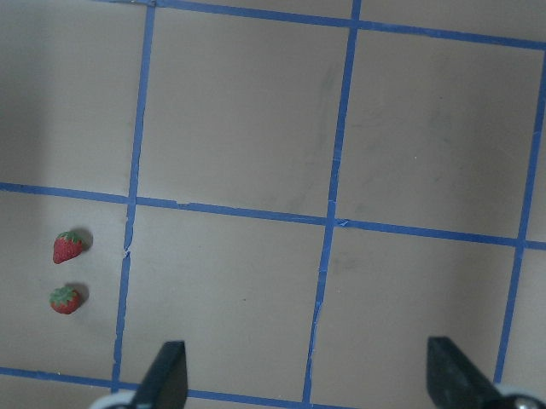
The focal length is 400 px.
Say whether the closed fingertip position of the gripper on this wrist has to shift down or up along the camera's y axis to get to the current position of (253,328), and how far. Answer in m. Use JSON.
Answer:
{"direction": "down", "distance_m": 0.096}

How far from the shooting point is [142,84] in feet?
1.55

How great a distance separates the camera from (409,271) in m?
0.49

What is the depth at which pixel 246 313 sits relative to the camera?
0.49 m

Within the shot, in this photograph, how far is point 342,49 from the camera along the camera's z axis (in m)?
0.47

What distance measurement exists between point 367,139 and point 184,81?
0.752 ft

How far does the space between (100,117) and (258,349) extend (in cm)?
34.6

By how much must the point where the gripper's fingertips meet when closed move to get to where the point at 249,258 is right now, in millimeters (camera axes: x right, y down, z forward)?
(-43, 7, 328)

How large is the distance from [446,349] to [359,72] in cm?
39.9

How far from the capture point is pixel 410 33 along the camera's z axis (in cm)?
46.7

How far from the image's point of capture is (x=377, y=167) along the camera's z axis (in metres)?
0.48

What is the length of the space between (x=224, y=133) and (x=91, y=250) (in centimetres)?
22.0

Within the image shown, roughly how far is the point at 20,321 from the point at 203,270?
242 mm

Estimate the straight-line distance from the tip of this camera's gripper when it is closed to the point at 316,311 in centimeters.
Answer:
34.4

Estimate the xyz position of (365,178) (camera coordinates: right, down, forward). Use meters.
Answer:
(0.111, -0.033, 0.481)

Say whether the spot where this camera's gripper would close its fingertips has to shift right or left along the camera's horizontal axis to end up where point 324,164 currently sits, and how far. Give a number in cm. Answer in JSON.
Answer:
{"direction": "right", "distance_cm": 4.9}

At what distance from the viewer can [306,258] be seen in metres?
0.49

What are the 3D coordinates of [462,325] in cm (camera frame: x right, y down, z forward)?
(23.5, 15.0, 49.4)

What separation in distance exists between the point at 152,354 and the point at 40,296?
158mm

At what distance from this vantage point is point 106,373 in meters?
0.50

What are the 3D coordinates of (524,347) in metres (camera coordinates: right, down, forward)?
(0.314, 0.178, 0.495)

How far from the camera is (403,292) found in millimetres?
491
